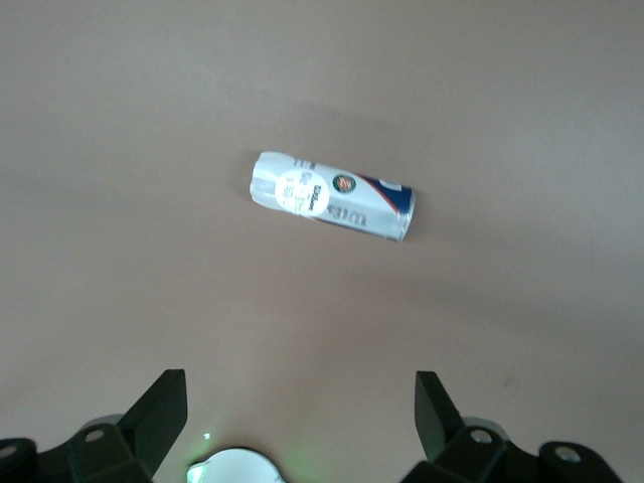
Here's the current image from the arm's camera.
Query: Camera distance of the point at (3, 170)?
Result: 57.9 cm
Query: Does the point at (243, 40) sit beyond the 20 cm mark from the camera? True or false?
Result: true
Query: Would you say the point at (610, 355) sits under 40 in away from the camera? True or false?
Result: true
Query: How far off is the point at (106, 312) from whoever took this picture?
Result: 62.9 cm
